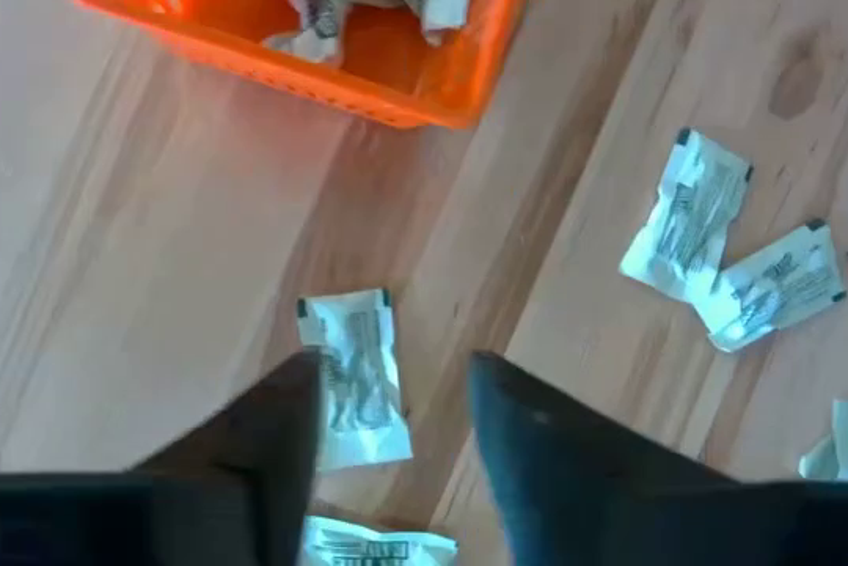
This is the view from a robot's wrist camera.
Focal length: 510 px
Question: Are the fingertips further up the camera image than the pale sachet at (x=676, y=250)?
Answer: no

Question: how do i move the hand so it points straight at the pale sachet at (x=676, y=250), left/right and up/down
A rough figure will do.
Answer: right 112 millimetres; up 3 millimetres

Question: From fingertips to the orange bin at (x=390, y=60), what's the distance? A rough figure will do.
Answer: 129 millimetres

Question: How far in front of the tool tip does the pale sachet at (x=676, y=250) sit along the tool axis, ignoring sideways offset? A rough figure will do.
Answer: 91 millimetres

